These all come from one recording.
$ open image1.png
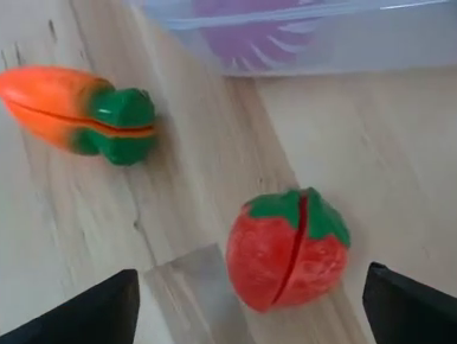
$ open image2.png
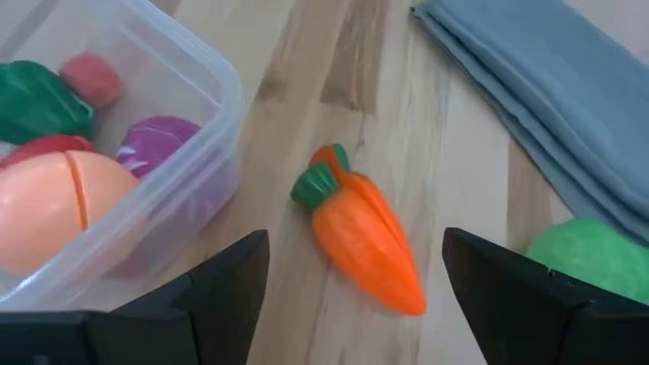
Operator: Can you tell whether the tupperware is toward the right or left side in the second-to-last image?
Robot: right
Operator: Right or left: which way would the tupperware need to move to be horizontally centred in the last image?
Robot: right
